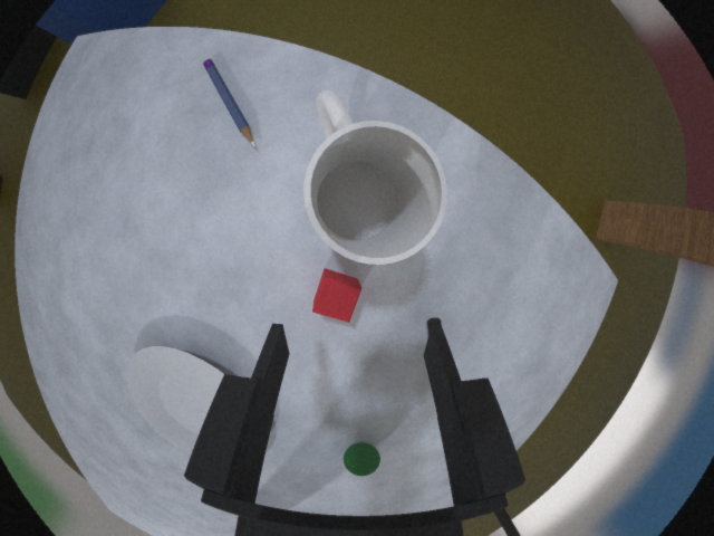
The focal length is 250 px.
The block at (336, 295) to the ball at (362, 459), how far (cm)? Approx. 19.1 centimeters.
From the camera's point of view, is the pencil at (229, 99) or the ball at (362, 459) farther away? The ball.
Let me check the distance from the mug at (373, 187) to the plate at (173, 392). Answer in cm. Approx. 29.9 centimeters.
Please tell me the depth of the mug at (373, 187) as seen from the camera. Answer in cm. Approx. 18.8 centimeters.
I'm wondering how far the pencil at (229, 99) is from the spot at pixel (170, 302). Answer in cm. Approx. 18.7 centimeters.
Who's farther from the camera here, the block at (336, 295) or the plate at (173, 392)? The plate.
Could you work out the distance between the spot at pixel (362, 91) and the spot at pixel (238, 373) (cm)? Approx. 28.1 centimeters.
